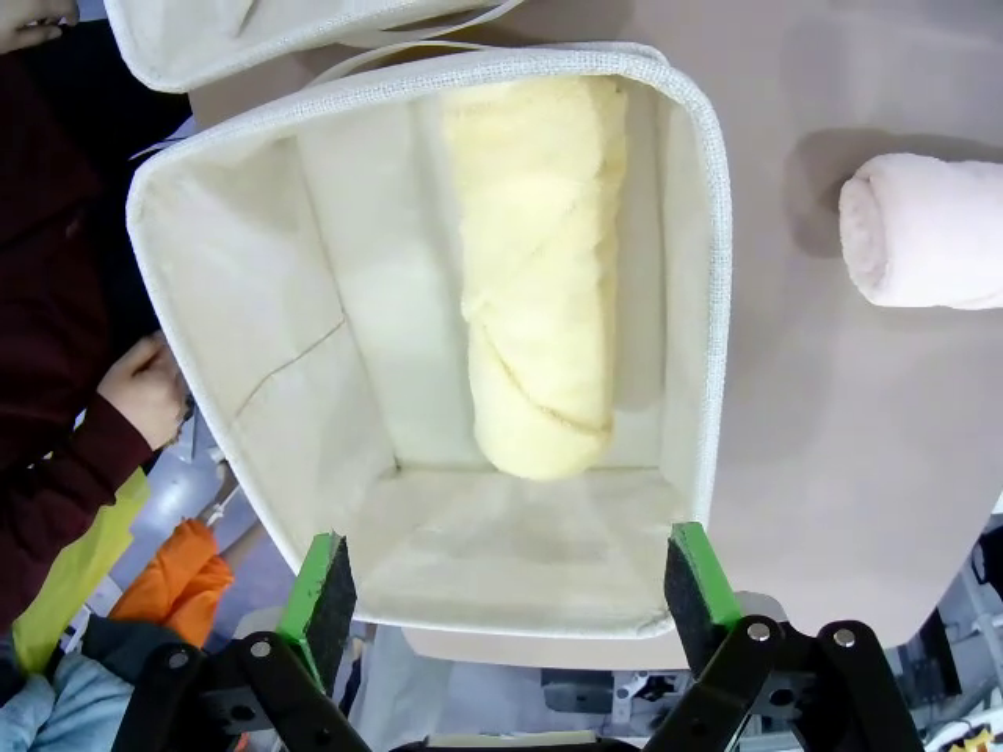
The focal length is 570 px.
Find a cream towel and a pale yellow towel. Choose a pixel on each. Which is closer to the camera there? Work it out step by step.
Cream towel: at (925, 234), depth ≈ 19.9 cm
Pale yellow towel: at (533, 282), depth ≈ 24.0 cm
Depths: 19.9 < 24.0
Closer to the camera: cream towel
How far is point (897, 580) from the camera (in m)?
0.43
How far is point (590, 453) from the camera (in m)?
0.30
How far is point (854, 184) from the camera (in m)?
0.23
